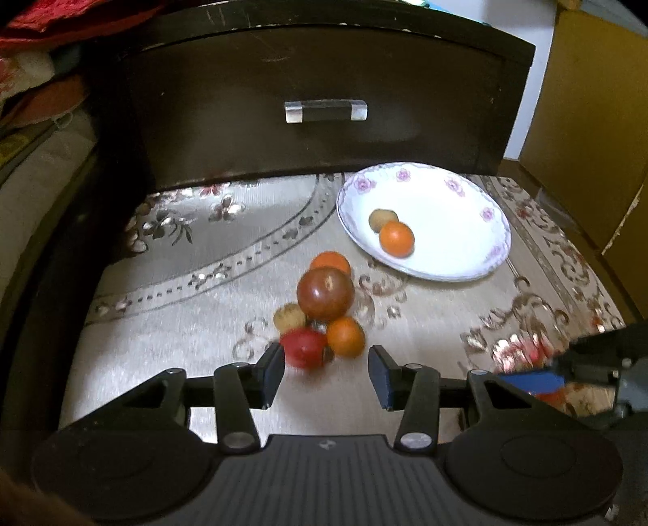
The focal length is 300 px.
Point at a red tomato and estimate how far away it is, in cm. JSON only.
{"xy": [304, 348], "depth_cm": 19.7}
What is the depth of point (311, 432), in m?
0.180
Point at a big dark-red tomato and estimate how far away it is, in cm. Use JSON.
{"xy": [325, 294], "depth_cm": 20.3}
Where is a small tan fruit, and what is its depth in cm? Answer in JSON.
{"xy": [288, 319], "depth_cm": 21.5}
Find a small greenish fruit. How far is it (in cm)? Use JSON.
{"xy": [382, 219], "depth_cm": 27.6}
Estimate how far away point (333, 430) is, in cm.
18.2
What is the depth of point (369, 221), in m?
0.287
